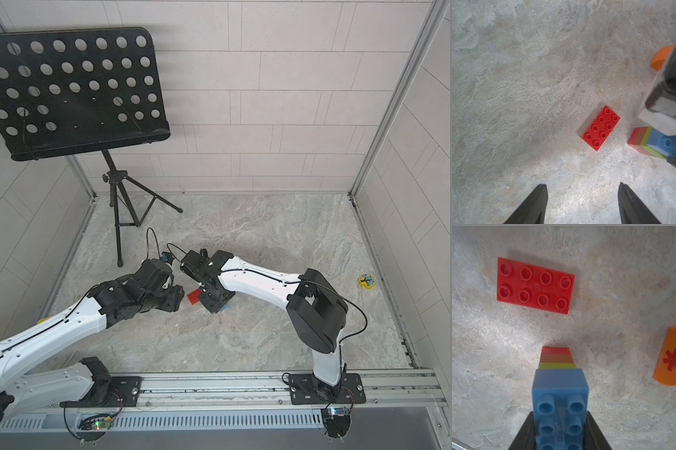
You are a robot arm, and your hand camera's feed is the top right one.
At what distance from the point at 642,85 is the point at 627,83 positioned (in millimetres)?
30

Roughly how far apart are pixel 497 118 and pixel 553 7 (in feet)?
0.66

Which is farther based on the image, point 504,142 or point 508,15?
point 508,15

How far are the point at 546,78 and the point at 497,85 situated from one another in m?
0.07

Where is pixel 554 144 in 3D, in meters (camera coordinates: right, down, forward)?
(-0.013, 0.049, 0.200)

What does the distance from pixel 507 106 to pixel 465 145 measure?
0.252ft

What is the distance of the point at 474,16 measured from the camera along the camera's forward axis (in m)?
0.24

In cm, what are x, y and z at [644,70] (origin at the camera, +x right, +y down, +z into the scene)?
(15.0, -7.1, 21.3)

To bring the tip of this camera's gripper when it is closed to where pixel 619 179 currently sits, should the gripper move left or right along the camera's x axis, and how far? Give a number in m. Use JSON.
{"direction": "right", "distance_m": 0.076}

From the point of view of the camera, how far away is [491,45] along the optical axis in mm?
228

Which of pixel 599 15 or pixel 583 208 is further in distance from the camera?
pixel 599 15

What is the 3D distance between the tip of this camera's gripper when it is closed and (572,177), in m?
0.11

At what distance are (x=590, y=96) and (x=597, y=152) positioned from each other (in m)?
0.09

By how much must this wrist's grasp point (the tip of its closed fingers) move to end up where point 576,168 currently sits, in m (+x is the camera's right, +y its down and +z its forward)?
(0.005, 0.029, 0.102)

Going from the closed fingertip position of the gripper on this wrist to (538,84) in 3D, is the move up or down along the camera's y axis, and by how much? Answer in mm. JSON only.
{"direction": "up", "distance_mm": 95}

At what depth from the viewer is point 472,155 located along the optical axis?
7.97 inches

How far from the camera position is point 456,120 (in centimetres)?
21.1

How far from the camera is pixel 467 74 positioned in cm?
22.2

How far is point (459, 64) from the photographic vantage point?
0.736 ft

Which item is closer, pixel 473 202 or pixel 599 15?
pixel 473 202

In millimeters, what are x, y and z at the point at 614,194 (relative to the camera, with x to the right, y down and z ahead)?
(81, 124, 185)

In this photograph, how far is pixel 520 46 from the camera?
0.743 feet

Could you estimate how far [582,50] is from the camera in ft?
0.73

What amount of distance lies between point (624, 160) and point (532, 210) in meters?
0.17

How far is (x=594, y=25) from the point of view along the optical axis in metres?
0.23
